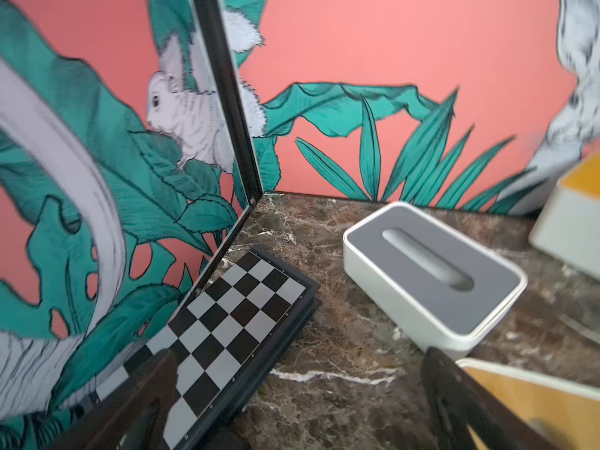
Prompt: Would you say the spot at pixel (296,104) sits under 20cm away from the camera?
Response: Nope.

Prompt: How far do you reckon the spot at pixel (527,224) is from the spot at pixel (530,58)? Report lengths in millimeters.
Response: 228mm.

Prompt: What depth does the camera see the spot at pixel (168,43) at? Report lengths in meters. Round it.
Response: 0.35m.

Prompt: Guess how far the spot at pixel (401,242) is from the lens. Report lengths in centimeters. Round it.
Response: 34cm.

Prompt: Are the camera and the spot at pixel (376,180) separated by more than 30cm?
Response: Yep.

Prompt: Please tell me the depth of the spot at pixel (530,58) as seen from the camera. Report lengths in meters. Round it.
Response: 0.34m.

